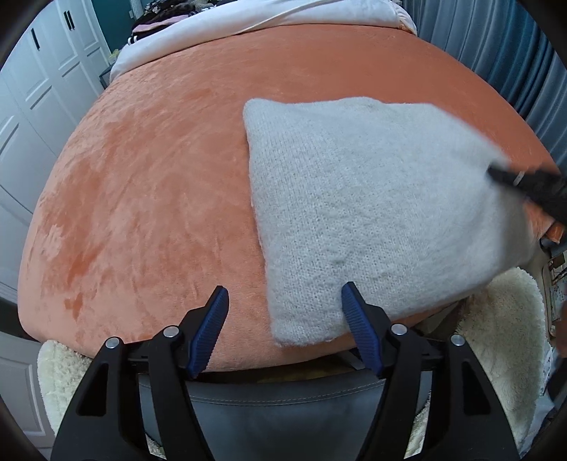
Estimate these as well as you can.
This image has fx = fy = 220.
Any idea how far the point at (376, 271) is from the point at (144, 166) in centimeters? Round it.
32 centimeters
Need depth of the point at (260, 295) from the camera. (Unit: centimeters) Round it.
18 centimeters
Please tell me the depth of the point at (299, 203) as seen from the camera. (Unit: centimeters) Round it.
14 centimeters
Which has the lower depth value, the point at (141, 224) or the point at (376, 271)?
the point at (376, 271)
